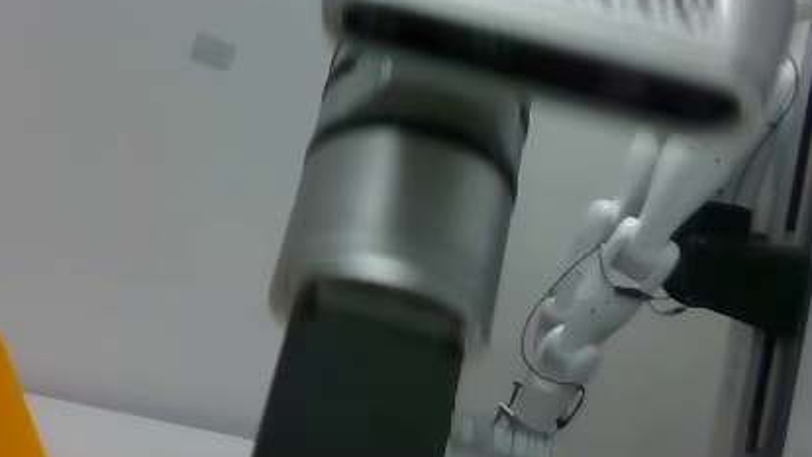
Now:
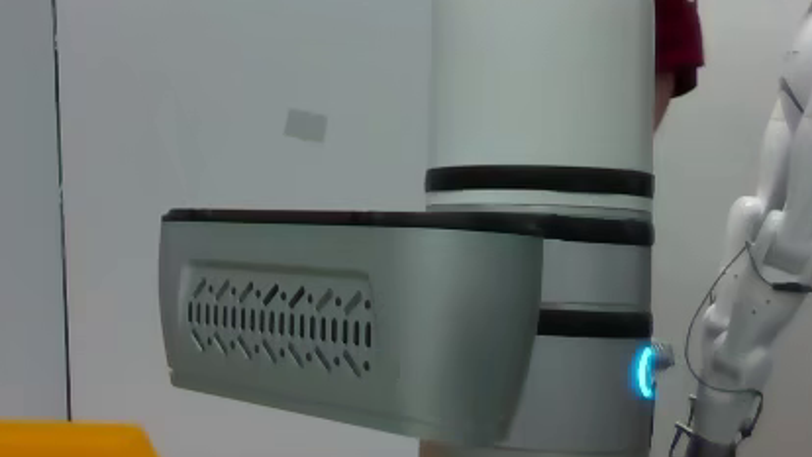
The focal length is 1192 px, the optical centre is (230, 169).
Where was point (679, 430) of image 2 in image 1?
[501, 411]
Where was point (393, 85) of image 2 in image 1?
[308, 27]
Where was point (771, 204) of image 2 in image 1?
[627, 211]
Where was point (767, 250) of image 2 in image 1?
[616, 253]
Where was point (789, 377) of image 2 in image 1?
[610, 377]
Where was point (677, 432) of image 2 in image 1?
[499, 412]
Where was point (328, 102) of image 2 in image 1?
[240, 33]
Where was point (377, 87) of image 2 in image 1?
[292, 26]
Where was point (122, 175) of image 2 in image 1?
[12, 70]
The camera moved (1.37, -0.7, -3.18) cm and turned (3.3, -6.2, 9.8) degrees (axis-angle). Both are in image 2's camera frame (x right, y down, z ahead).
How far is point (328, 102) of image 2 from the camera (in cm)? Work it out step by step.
Match in image 1: (240, 33)
Lens distortion: small
With the camera's turn undone = (240, 33) rotated by (-3.3, 6.2, -9.8) degrees = (351, 91)
Parallax in x = 351 − 328 = 23 px
Pixels from centre = 351 − 230 = 121 px
Depth = (focal length × move right − pixels from centre × move ahead) / parallax = (1192 × 1.37 − 121 × (-3.18)) / 23 = (1633.04 − (-384.78)) / 23 = 2017.82 / 23 = 87.7 cm
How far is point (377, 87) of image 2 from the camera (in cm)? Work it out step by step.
Match in image 1: (292, 26)
Lens distortion: small
With the camera's turn undone = (292, 26) rotated by (-3.3, 6.2, -9.8) degrees = (402, 74)
Parallax in x = 402 − 377 = 25 px
Pixels from centre = 402 − 230 = 172 px
Depth = (focal length × move right − pixels from centre × move ahead) / parallax = (1192 × 1.37 − 172 × (-3.18)) / 25 = (1633.04 − (-546.96)) / 25 = 2180 / 25 = 87.2 cm
